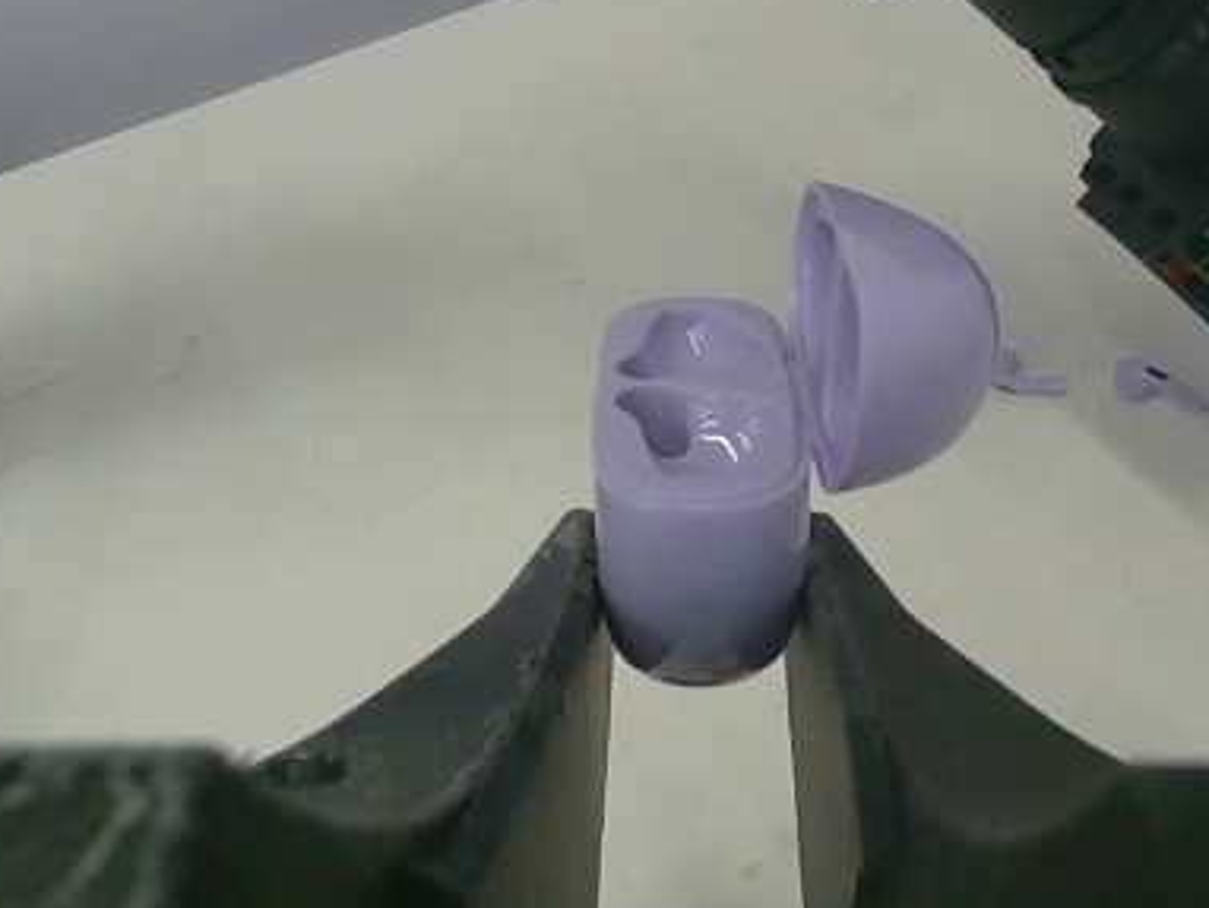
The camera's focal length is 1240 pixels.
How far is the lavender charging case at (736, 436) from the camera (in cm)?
11.8
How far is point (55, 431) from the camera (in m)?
0.486
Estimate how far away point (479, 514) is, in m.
0.429
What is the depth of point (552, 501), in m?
0.429
